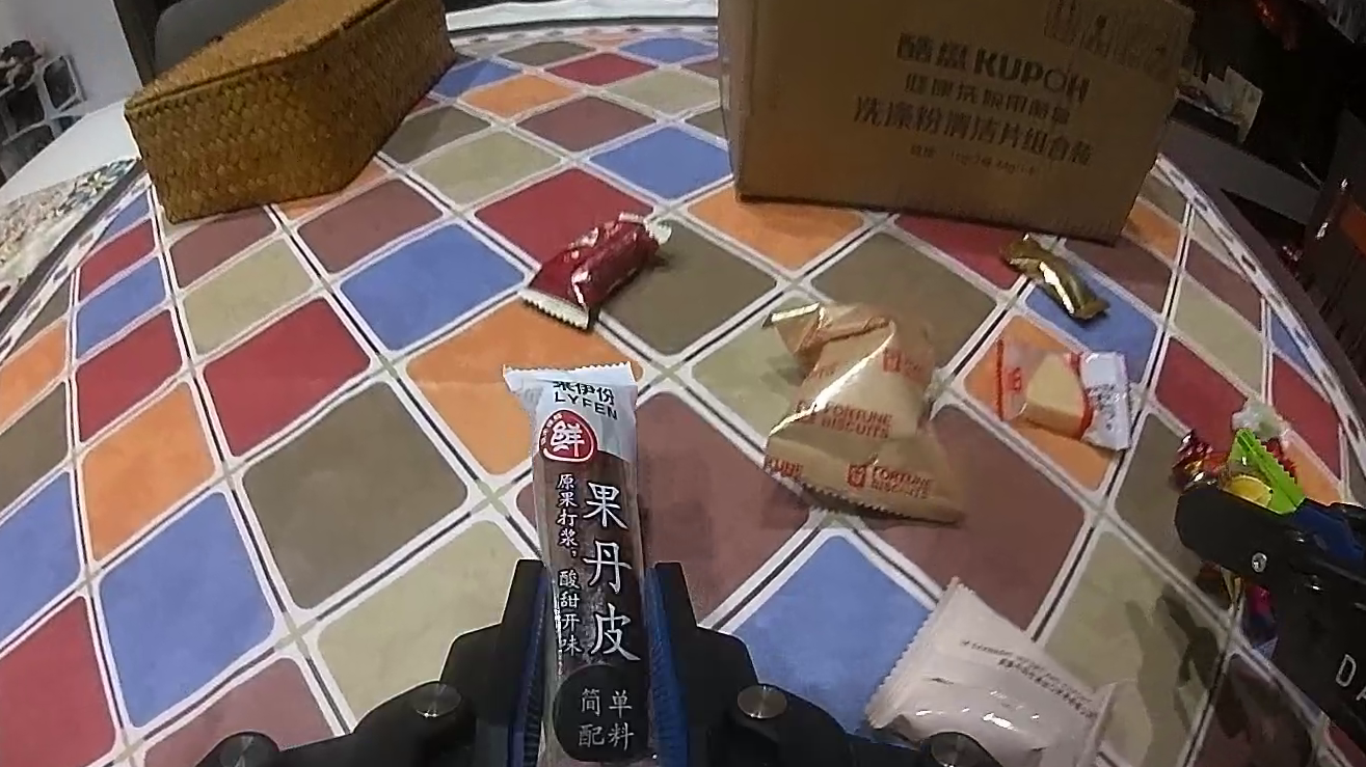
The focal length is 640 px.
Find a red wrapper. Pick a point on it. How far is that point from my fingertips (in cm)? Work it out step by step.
Where the fingertips would meet: at (596, 585), depth: about 13.1 cm
Red wrapper: at (572, 282), depth: about 24.0 cm
Ahead = object depth - fingertip depth = 24.0 - 13.1 = 10.9 cm
Right of the fingertips: about -0.9 cm
Down from the fingertips: about -8.7 cm
Total distance = sqrt(ahead^2 + right^2 + down^2) = sqrt(10.9^2 + (-0.9)^2 + (-8.7)^2) = 14.0 cm
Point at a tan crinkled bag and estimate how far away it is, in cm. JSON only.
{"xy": [855, 437], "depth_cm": 17.0}
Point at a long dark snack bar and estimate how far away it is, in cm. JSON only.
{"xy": [595, 765], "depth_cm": 9.1}
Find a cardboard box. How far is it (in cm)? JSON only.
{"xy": [902, 57], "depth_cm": 22.0}
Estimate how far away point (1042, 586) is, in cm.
15.9
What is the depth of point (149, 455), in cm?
22.1
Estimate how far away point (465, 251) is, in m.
0.286
